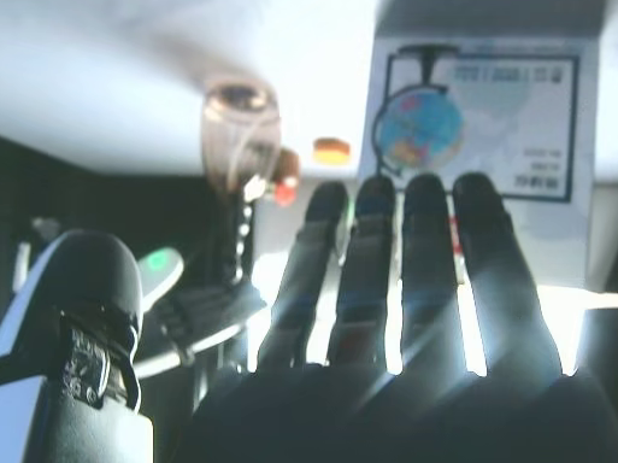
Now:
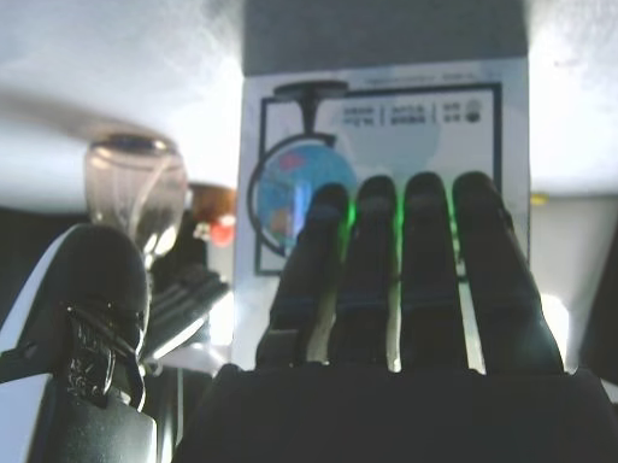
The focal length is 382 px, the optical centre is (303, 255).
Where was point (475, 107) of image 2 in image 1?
[558, 72]
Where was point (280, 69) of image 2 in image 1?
[405, 32]
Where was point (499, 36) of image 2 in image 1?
[583, 19]
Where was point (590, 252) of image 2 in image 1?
[608, 235]
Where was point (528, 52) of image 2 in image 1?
[601, 34]
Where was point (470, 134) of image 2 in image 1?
[554, 91]
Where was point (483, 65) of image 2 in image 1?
[566, 42]
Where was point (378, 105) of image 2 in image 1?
[483, 65]
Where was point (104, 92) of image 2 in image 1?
[251, 41]
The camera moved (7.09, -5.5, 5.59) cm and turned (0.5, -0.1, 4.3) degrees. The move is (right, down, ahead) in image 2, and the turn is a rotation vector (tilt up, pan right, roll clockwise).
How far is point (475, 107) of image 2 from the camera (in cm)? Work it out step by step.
Match in image 1: (558, 72)
Lens distortion: too large to triangulate
Depth: about 17.7 cm
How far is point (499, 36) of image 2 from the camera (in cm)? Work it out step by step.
Match in image 1: (583, 19)
Lens distortion: too large to triangulate
Depth: about 16.2 cm
